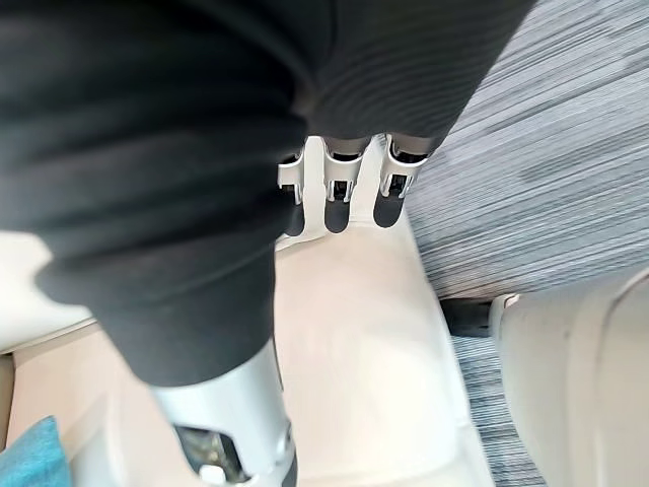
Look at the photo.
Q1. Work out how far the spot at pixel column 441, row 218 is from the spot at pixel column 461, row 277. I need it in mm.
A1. Approx. 123 millimetres

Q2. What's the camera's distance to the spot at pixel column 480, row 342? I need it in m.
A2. Approx. 0.529 metres

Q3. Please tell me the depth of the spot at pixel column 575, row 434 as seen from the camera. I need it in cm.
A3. Approx. 20.7 centimetres

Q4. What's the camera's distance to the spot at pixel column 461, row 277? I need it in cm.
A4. Approx. 56.2 centimetres

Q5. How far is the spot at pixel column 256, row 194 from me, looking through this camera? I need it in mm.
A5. Approx. 61 millimetres

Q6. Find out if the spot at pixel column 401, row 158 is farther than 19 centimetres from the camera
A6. Nope

